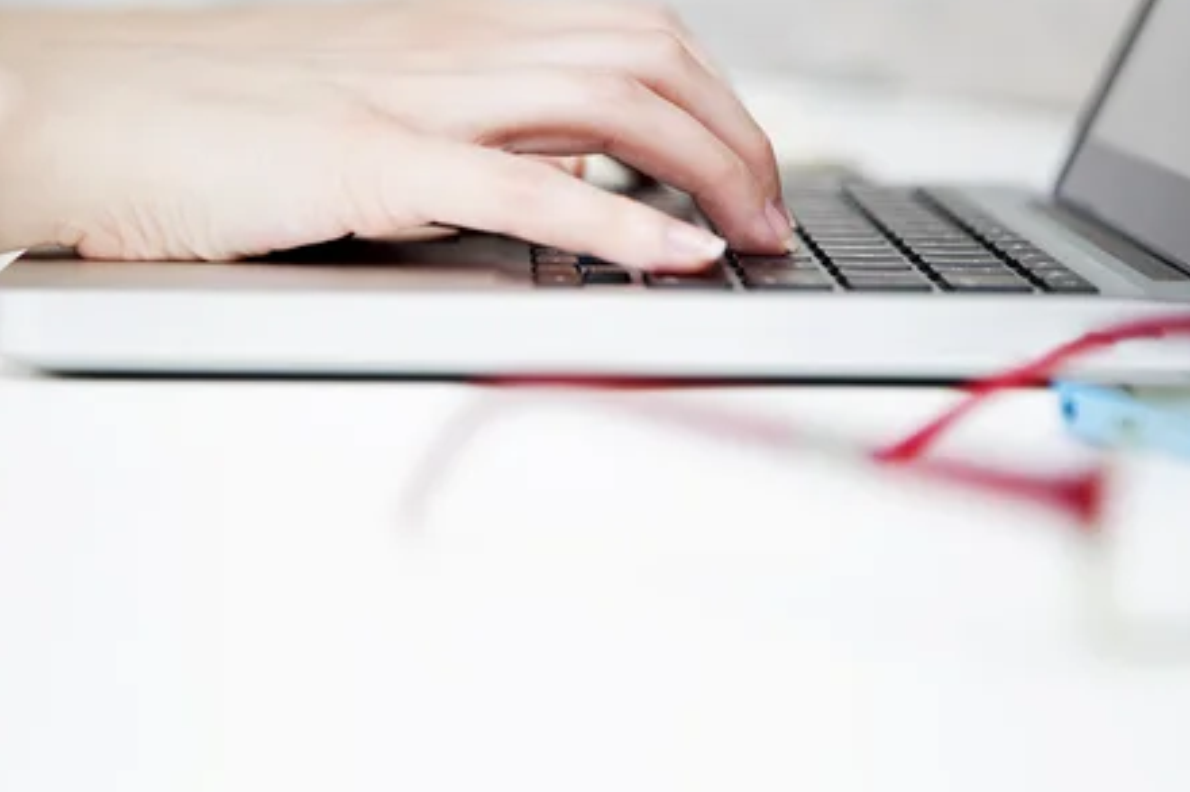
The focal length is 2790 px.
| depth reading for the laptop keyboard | 514 mm. |
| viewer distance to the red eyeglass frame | 401 mm. |
